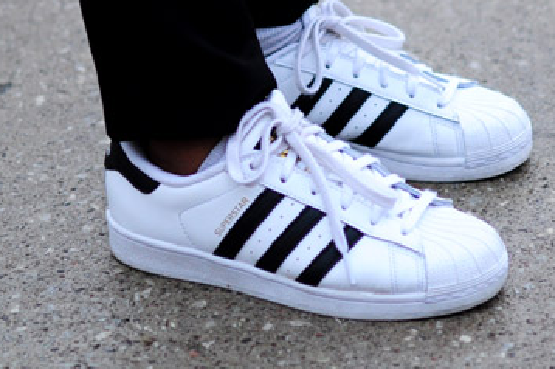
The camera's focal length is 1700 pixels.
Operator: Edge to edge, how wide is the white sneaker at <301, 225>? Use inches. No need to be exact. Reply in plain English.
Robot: 5 inches wide.
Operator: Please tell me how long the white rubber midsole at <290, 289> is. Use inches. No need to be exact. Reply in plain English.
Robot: Looks like 10 inches.
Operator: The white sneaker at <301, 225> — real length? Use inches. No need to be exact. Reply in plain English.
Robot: My estimate is 11 inches.
